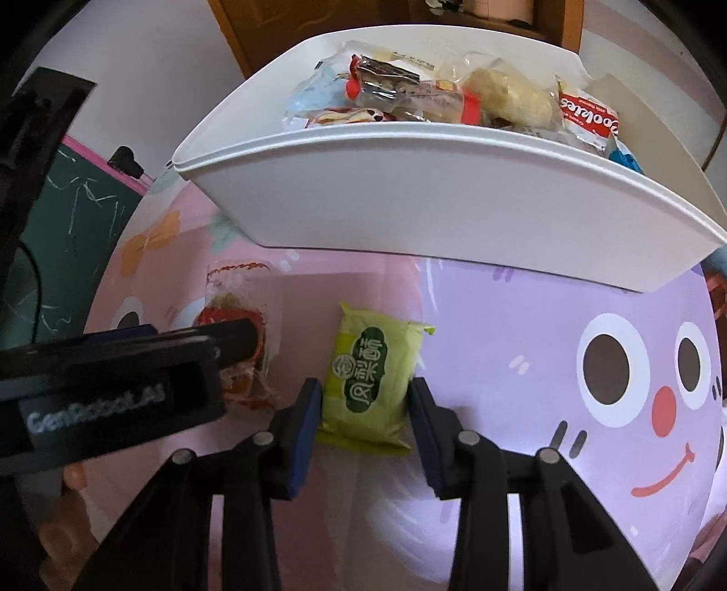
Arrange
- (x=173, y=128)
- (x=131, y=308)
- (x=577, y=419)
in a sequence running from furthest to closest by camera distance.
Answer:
(x=173, y=128) > (x=131, y=308) > (x=577, y=419)

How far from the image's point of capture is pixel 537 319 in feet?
0.421

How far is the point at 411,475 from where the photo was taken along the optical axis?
0.370 feet

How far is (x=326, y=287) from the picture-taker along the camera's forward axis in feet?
0.517

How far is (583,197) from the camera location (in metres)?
0.073

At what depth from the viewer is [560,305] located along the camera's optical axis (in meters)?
0.128

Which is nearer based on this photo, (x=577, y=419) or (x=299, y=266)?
(x=577, y=419)

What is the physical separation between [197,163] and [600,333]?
0.227m

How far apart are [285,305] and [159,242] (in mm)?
181

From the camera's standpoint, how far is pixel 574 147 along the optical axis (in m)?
0.114

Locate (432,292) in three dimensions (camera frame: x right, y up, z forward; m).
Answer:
(0.036, 0.011, 0.145)

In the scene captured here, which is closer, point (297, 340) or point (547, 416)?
point (547, 416)

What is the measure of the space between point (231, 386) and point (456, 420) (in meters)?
0.103

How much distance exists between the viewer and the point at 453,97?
113mm

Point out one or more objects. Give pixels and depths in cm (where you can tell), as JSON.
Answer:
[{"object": "bin", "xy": [409, 201], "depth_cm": 10.8}, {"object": "green packet", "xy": [373, 382], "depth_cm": 11.5}, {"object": "red-label packet", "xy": [235, 314]}]

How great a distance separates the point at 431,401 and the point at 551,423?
7.1 cm

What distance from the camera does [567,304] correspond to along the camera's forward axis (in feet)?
0.418

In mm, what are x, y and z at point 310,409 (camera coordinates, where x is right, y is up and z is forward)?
(-20, -36, 99)
